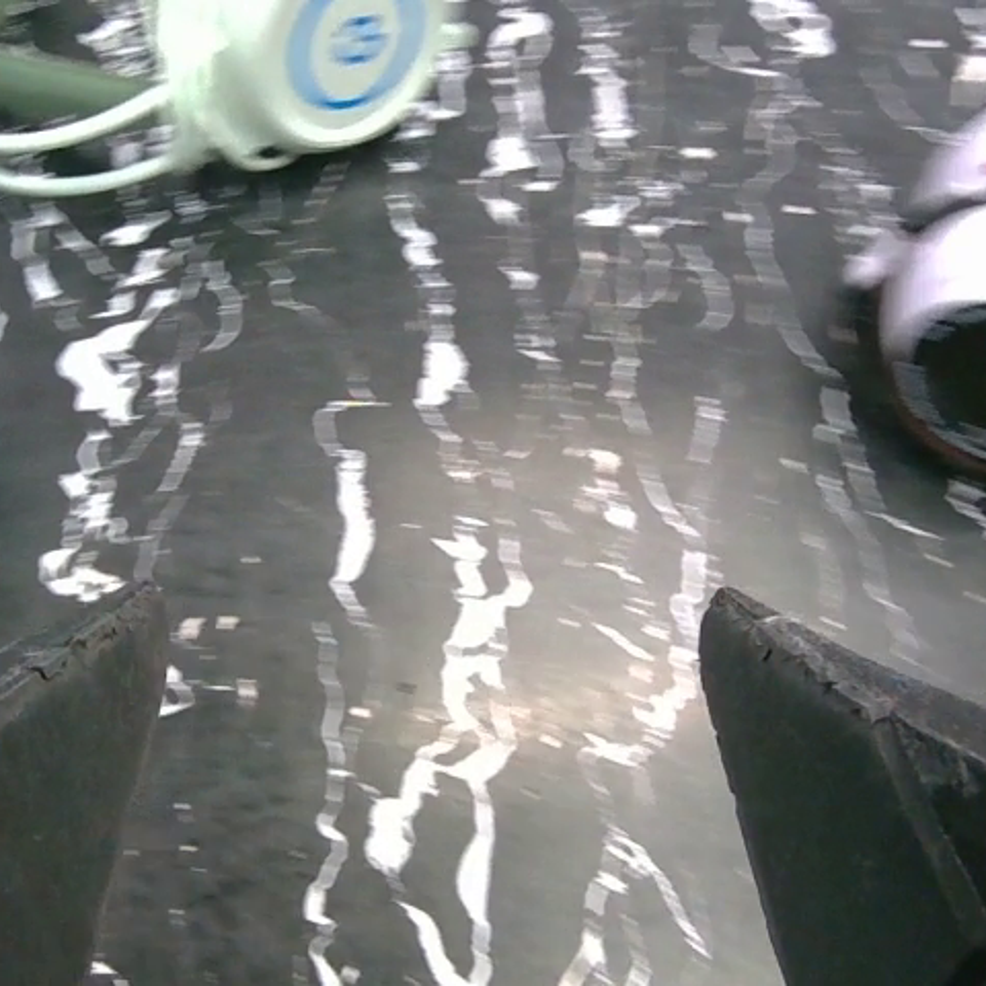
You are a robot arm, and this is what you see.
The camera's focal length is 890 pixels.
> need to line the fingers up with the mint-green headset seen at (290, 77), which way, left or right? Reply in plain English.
The mint-green headset seen at (290, 77) is positioned to the gripper's left.
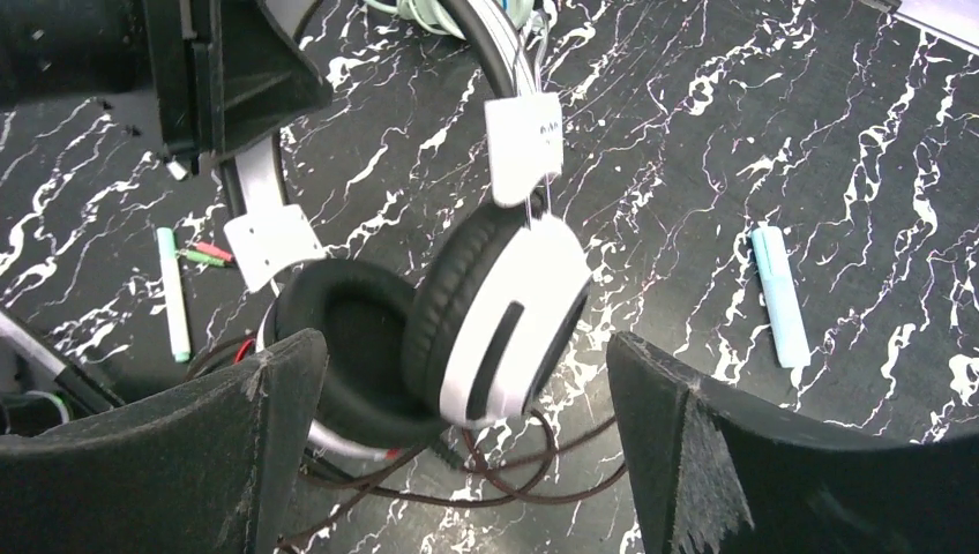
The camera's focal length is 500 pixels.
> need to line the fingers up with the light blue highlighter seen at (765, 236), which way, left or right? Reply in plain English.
The light blue highlighter seen at (765, 236) is positioned to the gripper's right.
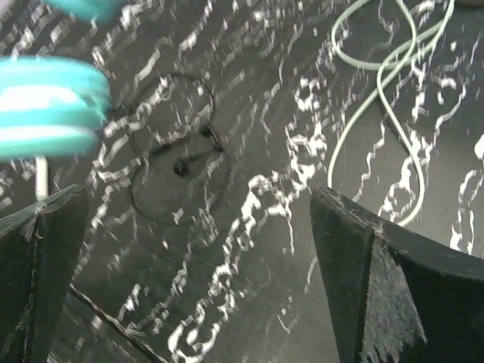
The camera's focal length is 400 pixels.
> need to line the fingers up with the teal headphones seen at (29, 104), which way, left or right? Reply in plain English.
The teal headphones seen at (29, 104) is positioned to the gripper's left.
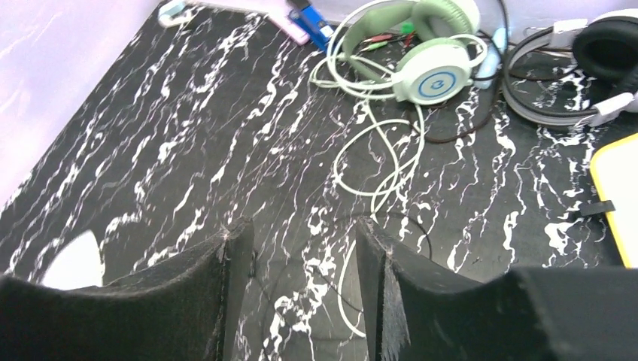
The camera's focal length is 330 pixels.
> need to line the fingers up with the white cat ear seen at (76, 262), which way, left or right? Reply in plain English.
The white cat ear seen at (76, 262) is positioned to the gripper's left.
